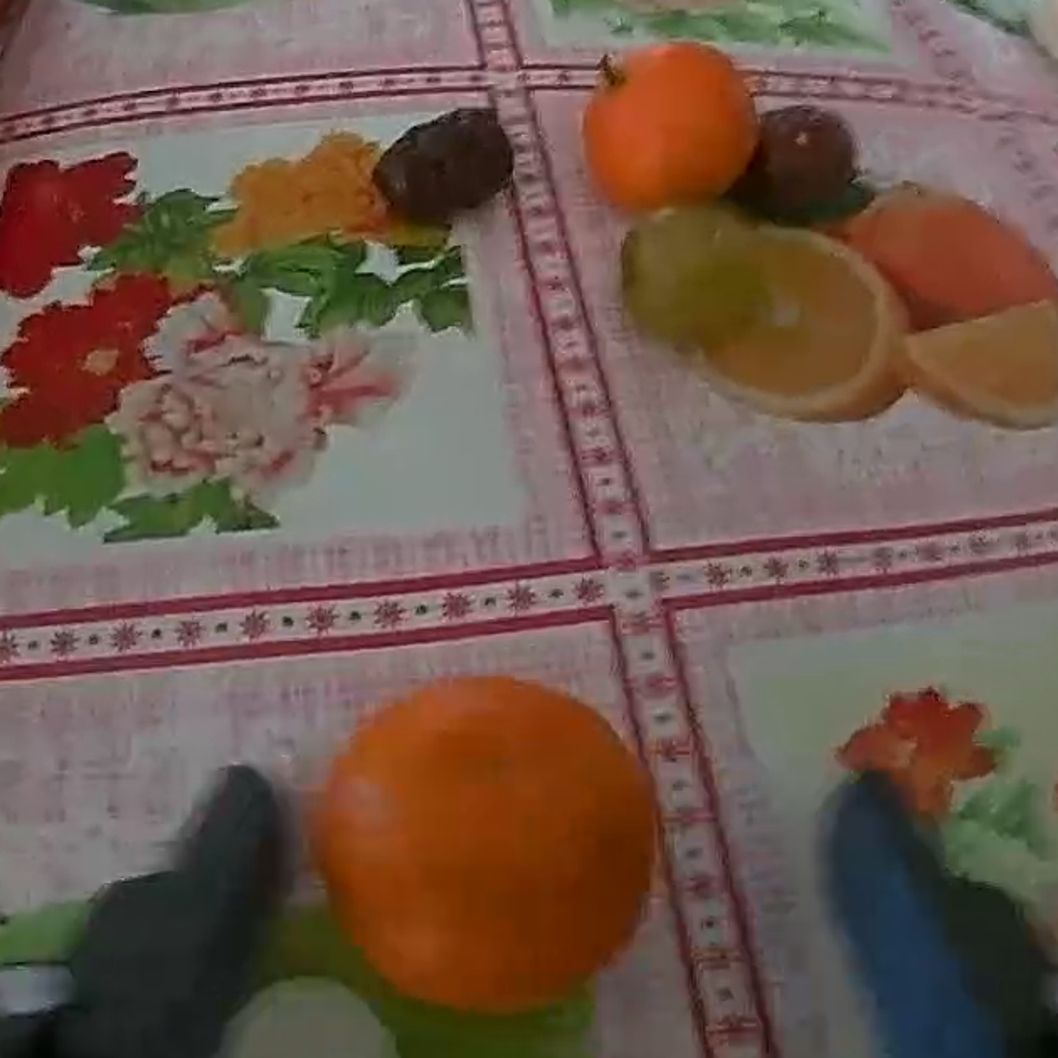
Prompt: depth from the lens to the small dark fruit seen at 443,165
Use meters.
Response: 0.17 meters.

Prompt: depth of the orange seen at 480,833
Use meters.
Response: 0.10 meters.

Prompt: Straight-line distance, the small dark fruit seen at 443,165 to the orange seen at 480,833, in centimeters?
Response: 12 centimeters.

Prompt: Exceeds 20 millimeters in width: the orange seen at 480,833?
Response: Yes.

